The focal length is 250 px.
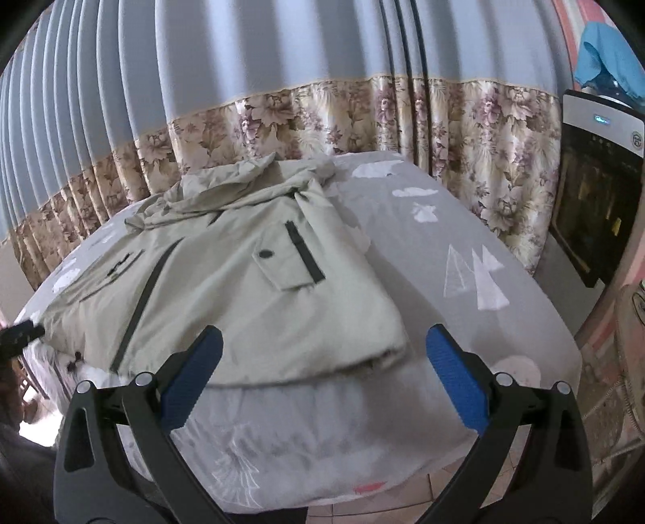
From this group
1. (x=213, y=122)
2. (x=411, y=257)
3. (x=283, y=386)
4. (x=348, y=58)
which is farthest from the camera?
(x=213, y=122)

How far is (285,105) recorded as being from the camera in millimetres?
718

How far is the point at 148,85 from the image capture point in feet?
1.854

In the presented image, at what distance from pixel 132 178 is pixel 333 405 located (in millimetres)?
1069

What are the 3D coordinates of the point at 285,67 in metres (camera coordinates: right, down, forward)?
(-0.123, -0.622, 0.627)

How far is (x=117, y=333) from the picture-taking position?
0.170 m

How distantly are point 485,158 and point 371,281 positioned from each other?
2.414ft

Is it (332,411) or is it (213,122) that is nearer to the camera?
(332,411)

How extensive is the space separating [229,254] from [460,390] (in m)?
0.260

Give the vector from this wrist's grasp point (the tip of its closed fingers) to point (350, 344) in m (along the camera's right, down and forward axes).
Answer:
(0.015, 0.014, 0.009)

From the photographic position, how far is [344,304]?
0.556 ft

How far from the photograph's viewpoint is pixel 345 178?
474 millimetres

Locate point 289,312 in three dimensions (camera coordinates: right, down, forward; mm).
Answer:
(-26, 41, 184)

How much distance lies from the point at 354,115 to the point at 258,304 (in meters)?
0.773

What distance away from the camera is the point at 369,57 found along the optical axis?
577 millimetres

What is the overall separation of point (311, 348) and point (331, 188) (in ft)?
1.100

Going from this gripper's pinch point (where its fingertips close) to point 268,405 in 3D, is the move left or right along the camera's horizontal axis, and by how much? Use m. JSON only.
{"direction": "left", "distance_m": 0.035}

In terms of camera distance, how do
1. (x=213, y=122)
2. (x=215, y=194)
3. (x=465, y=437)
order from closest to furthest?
(x=465, y=437) < (x=215, y=194) < (x=213, y=122)

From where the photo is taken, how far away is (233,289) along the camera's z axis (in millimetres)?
219

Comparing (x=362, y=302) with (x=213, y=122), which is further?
(x=213, y=122)

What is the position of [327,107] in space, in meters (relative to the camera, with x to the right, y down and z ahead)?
(0.014, -0.457, 0.651)

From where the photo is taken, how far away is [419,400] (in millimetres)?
120

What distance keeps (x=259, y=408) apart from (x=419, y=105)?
824 mm

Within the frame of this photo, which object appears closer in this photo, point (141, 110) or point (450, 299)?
point (450, 299)

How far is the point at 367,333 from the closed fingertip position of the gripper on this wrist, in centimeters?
2.6

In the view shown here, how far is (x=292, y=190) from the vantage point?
38.7 centimetres

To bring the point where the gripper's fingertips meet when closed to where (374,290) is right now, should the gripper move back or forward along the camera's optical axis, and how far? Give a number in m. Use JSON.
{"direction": "forward", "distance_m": 0.028}
